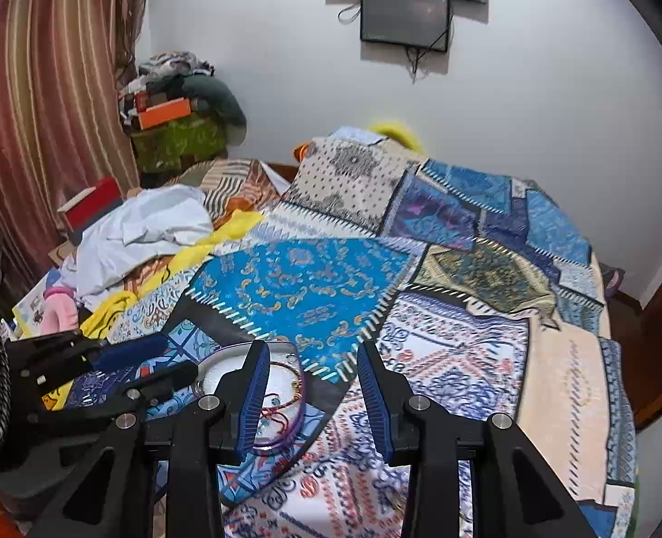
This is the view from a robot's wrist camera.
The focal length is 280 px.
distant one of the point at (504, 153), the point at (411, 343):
the point at (504, 153)
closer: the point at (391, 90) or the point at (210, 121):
the point at (391, 90)
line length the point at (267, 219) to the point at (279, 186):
44 cm
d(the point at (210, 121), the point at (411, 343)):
165 cm
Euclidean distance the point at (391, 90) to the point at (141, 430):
148 cm
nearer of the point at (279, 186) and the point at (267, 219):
the point at (267, 219)
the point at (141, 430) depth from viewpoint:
6 cm
